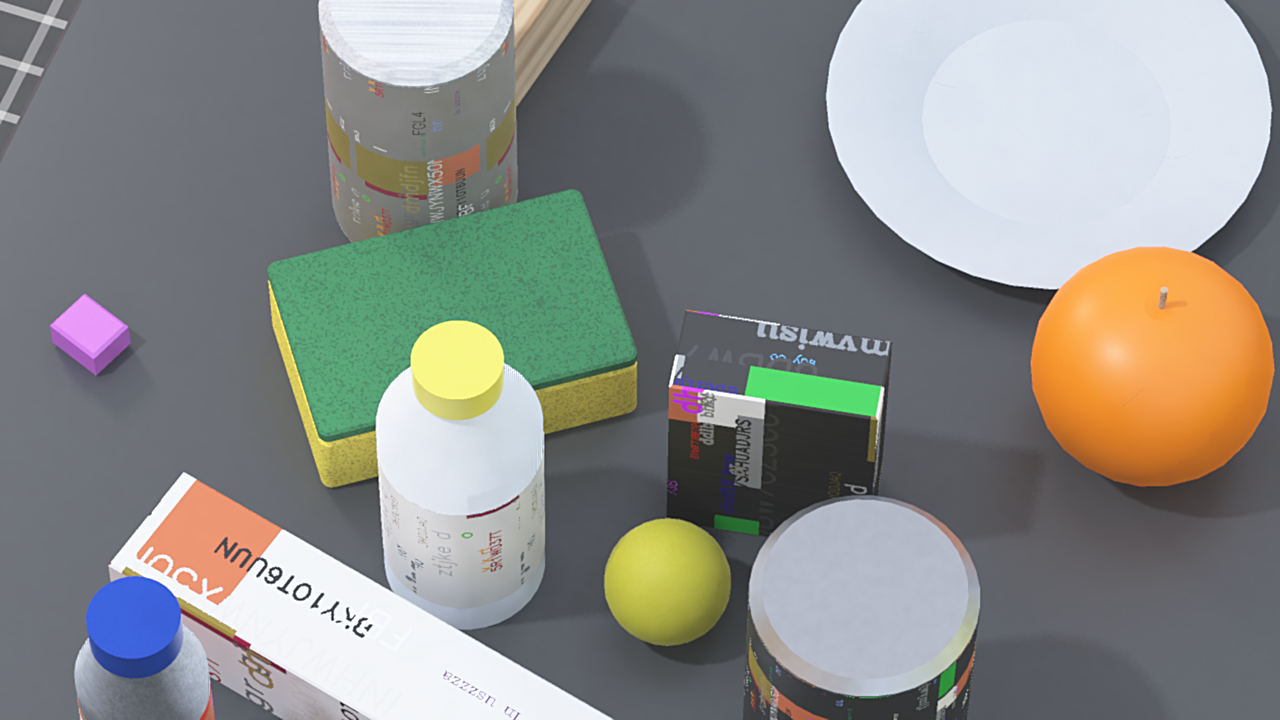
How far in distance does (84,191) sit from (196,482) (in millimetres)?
157

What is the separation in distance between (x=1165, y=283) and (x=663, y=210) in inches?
7.90

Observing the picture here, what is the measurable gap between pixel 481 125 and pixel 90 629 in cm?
25.0

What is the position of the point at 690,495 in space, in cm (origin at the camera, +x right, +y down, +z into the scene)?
(1.7, 4.6, 191.0)

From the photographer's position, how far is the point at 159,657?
1769 mm

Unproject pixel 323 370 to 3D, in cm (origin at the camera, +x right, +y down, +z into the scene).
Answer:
(-10.8, 0.4, 191.6)

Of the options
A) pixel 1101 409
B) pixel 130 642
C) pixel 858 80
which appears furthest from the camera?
pixel 858 80

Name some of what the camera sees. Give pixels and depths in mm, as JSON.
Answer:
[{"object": "bottle", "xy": [462, 480], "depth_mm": 1826}, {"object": "ball", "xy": [667, 582], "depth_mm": 1869}]

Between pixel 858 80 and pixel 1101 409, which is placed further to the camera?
pixel 858 80

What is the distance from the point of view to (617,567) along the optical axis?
1878 millimetres

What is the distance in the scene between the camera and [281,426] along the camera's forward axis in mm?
1947

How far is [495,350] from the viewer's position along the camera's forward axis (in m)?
1.81

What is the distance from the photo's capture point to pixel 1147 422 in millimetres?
1881

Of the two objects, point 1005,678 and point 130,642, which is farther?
point 1005,678

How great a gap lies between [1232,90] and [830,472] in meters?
0.24

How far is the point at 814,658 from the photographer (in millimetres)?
1774

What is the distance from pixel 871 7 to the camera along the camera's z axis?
2.02 m

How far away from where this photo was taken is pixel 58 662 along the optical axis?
6.222ft
